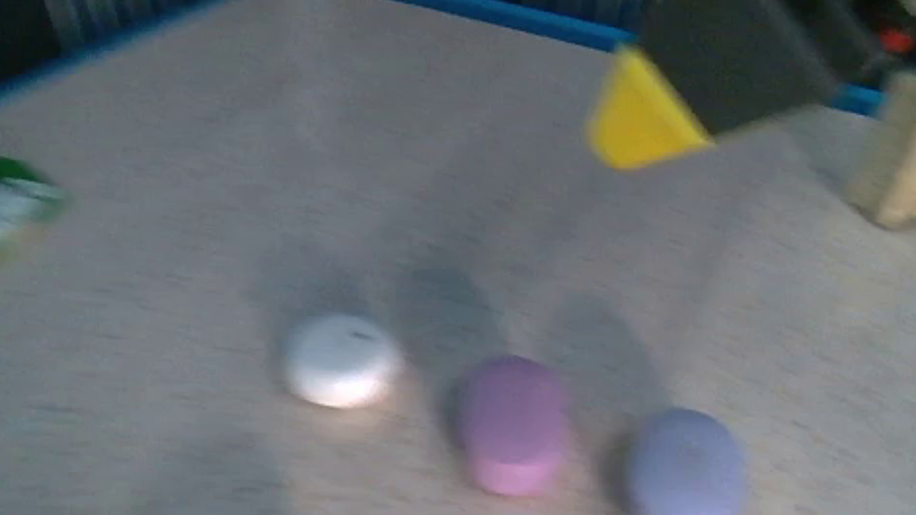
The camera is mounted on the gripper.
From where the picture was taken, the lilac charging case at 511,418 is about 298 mm away.
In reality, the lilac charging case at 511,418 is 42 mm wide.
